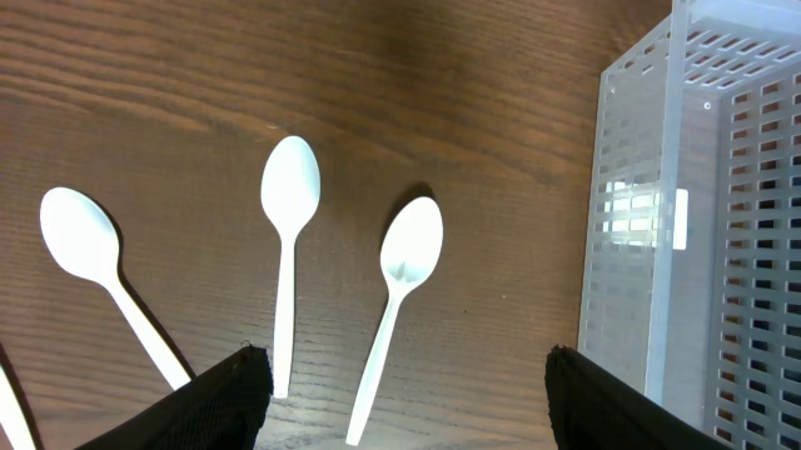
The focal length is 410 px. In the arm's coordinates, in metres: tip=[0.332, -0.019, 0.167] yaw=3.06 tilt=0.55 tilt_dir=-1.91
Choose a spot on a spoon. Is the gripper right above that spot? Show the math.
Spoon: pixel (413, 241)
Spot straight below the gripper: (360, 295)
Error right in the picture ≈ 0.033 m
Error up in the picture ≈ 0.036 m
Picture right, in the arm's axes = (cos(yaw), sin(yaw)) = (cos(3.06), sin(3.06)) = (-0.997, 0.082)
Picture up, in the arm's axes = (-sin(yaw), cos(yaw)) = (-0.082, -0.997)
Move = error right * picture right + error up * picture up = 0.033 * (-0.997, 0.082) + 0.036 * (-0.082, -0.997) = (-0.036, -0.033) m
New position = tip + move = (0.332, -0.019) + (-0.036, -0.033) = (0.296, -0.052) m
Distance to move = sqrt((-0.036)^2 + (-0.033)^2) = 0.049 m
Lined up (within 0.02 m)? 0.049 >= 0.02, so no
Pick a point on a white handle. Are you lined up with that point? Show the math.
White handle: pixel (152, 339)
Spot straight below the gripper: (360, 295)
Error right in the picture ≈ -0.130 m
Error up in the picture ≈ -0.027 m
Picture right, in the arm's axes = (cos(yaw), sin(yaw)) = (cos(3.06), sin(3.06)) = (-0.997, 0.082)
Picture up, in the arm's axes = (-sin(yaw), cos(yaw)) = (-0.082, -0.997)
Move = error right * picture right + error up * picture up = -0.130 * (-0.997, 0.082) + (-0.027) * (-0.082, -0.997) = (0.132, 0.016) m
New position = tip + move = (0.332, -0.019) + (0.132, 0.016) = (0.464, -0.003) m
Distance to move = sqrt(0.132^2 + 0.016^2) = 0.133 m
Lined up (within 0.02 m)? 0.133 >= 0.02, so no
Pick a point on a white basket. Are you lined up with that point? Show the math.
White basket: pixel (691, 295)
Spot straight below the gripper: (360, 295)
Error right in the picture ≈ 0.248 m
Error up in the picture ≈ -0.003 m
Picture right, in the arm's axes = (cos(yaw), sin(yaw)) = (cos(3.06), sin(3.06)) = (-0.997, 0.082)
Picture up, in the arm's axes = (-sin(yaw), cos(yaw)) = (-0.082, -0.997)
Move = error right * picture right + error up * picture up = 0.248 * (-0.997, 0.082) + (-0.003) * (-0.082, -0.997) = (-0.247, 0.023) m
New position = tip + move = (0.332, -0.019) + (-0.247, 0.023) = (0.085, 0.004) m
Distance to move = sqrt((-0.247)^2 + 0.023^2) = 0.248 m
Lined up (within 0.02 m)? 0.248 >= 0.02, so no
